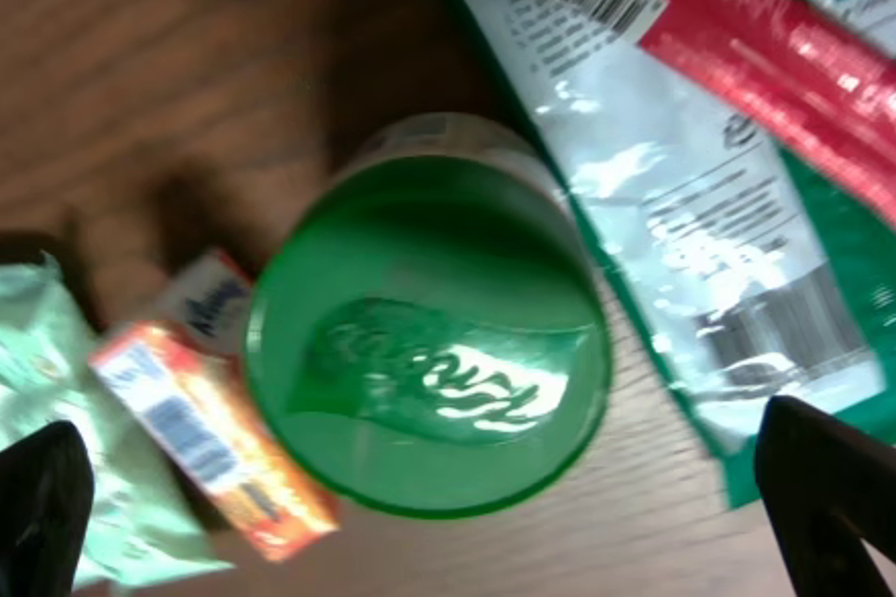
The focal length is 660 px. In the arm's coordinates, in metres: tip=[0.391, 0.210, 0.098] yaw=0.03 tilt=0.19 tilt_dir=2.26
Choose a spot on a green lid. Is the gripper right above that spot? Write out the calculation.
Green lid: at (428, 359)
Where the gripper would land: (419, 398)
Error right in the image ≈ 0.001 m
Error up in the image ≈ 0.008 m
Image right, in the arm's axes = (cos(yaw), sin(yaw)) = (cos(0.03), sin(0.03)) = (1.000, 0.030)
Image up, in the arm's axes = (-sin(yaw), cos(yaw)) = (-0.030, 1.000)
Move = error right × image right + error up × image up = 0.001 × (1.000, 0.030) + 0.008 × (-0.030, 1.000) = (0.001, 0.008) m
Goal = tip + move = (0.391, 0.210) + (0.001, 0.008) = (0.392, 0.218) m
Length of the move = √(0.001² + 0.008²) = 0.008 m
Lined up (within 0.02 m)? 0.008 < 0.02, so yes
